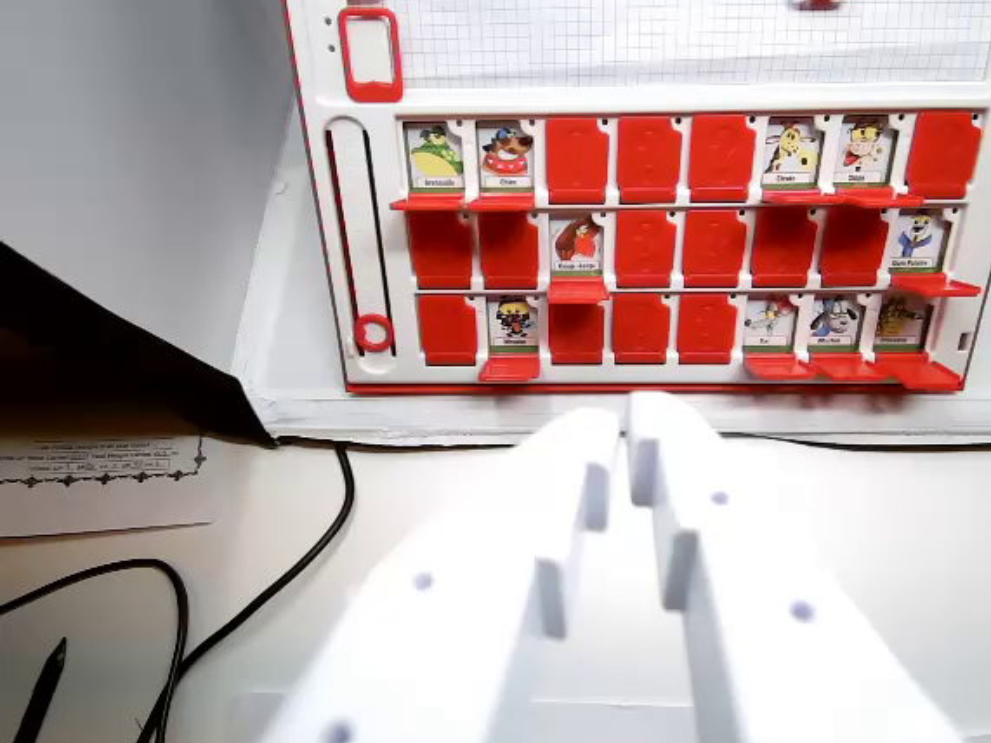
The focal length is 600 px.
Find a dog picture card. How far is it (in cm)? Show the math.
Pixel: (865, 148)
Opposite edges: (839, 147), (891, 155)
Size in pixels = √((891 - 839)² + (155 - 147)²) = 53 px
Actual size ≈ 2.3 cm
Distance from the camera = focal length × actual size / size in pixels = 600 × 2.3 / 53 = 26.0 cm
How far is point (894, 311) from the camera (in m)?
0.29
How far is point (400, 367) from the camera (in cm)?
30.5
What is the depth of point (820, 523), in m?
0.30
